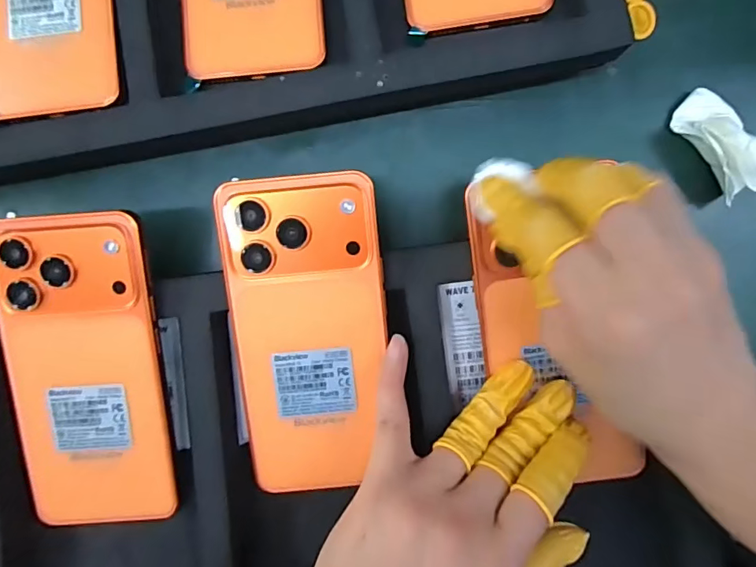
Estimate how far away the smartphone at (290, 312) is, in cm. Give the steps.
Opposite edges: (287, 175), (322, 490)
Actual size across the line of sight ≈ 15.8 cm
Size in pixels = sqrt((322 - 287)^2 + (490 - 175)^2) = 317 px
Focal length ≈ 460 px
Depth = focal length * actual size / size in pixels = 460 * 15.8 / 317 = 22.9 cm
